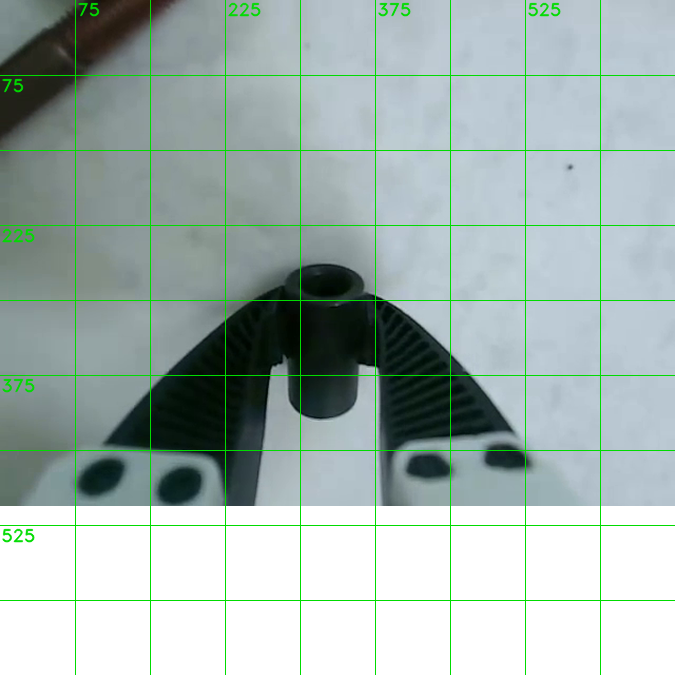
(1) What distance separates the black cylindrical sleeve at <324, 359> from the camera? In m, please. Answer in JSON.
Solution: {"value_m": 0.119}
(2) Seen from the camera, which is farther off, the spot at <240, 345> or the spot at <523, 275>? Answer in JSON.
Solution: {"value": "spot at <523, 275>"}
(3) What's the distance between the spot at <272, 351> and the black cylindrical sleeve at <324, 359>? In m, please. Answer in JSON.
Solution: {"value_m": 0.013}
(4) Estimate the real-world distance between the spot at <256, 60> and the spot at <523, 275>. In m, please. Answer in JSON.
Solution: {"value_m": 0.088}
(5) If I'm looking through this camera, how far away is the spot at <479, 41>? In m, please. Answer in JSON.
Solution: {"value_m": 0.111}
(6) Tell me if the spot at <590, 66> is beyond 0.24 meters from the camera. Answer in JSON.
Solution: {"value": false}
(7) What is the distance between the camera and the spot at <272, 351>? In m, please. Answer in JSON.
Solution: {"value_m": 0.115}
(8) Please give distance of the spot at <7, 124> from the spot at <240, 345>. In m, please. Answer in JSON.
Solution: {"value_m": 0.068}
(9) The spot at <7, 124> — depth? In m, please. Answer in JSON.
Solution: {"value_m": 0.101}
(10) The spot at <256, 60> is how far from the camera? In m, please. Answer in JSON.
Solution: {"value_m": 0.110}
